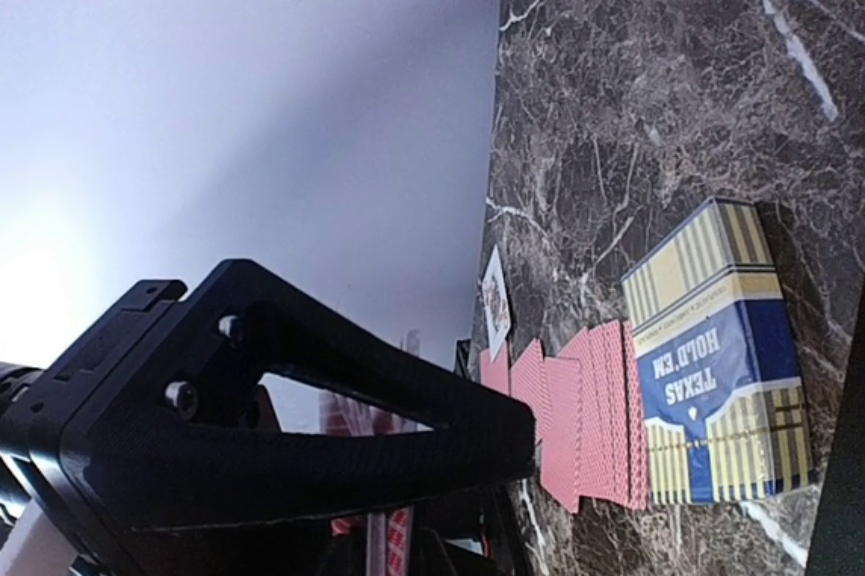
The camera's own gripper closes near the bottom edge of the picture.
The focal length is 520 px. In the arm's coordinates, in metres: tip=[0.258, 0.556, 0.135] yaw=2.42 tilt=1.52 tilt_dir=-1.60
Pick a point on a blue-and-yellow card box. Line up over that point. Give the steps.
Blue-and-yellow card box: pixel (726, 427)
Going straight down, the gripper lands at: (384, 551)
Offset right in the picture ~ -0.017 m (measured in the arm's xy plane; from this camera angle, the point appears right of the landing spot)
Offset up in the picture ~ 0.024 m
Picture right, in the arm's axes = (cos(yaw), sin(yaw)) = (cos(2.42), sin(2.42)) = (-0.751, 0.661)
Picture up, in the arm's axes = (-sin(yaw), cos(yaw)) = (-0.661, -0.751)
Move = offset right * picture right + offset up * picture up = -0.017 * (-0.751, 0.661) + 0.024 * (-0.661, -0.751) = (-0.003, -0.029) m
New position = tip + move = (0.258, 0.556) + (-0.003, -0.029) = (0.255, 0.527) m
Distance to move = sqrt((-0.003)**2 + (-0.029)**2) = 0.029 m
Lined up before the move (within 0.02 m)? 0.029 >= 0.02, so no
